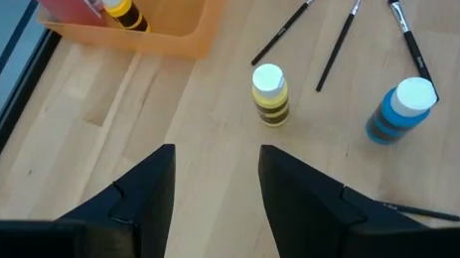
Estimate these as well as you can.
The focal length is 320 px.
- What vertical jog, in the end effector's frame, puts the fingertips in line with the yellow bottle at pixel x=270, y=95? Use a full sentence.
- The TCP, moving up or down in the end effector's frame to center on the yellow bottle at pixel x=270, y=95, needs to go 0.037m down.
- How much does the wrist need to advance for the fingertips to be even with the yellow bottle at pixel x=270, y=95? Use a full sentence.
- Projected onto the approach axis, the distance from the fingertips to the yellow bottle at pixel x=270, y=95 comes to 0.176m.
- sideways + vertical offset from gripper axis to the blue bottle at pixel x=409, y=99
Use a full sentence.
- The alignment correction needed for the blue bottle at pixel x=409, y=99 in the tool frame is 0.158m right and 0.025m down.
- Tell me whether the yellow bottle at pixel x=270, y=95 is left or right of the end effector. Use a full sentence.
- Measured against the claw, the yellow bottle at pixel x=270, y=95 lies right.
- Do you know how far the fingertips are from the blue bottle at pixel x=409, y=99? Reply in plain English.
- Straight-line range from the fingertips to the blue bottle at pixel x=409, y=99: 0.208m.
